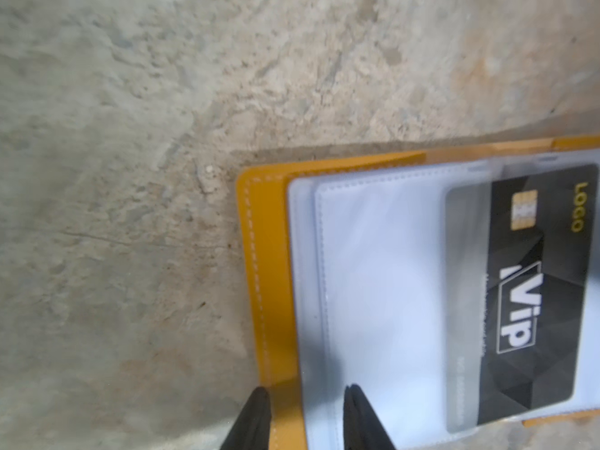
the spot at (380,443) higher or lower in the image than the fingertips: lower
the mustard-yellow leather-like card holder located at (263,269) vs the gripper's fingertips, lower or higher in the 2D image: higher
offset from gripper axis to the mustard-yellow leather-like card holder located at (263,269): left by 1.3 centimeters, then up by 3.8 centimeters
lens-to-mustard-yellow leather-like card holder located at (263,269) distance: 8.7 centimeters
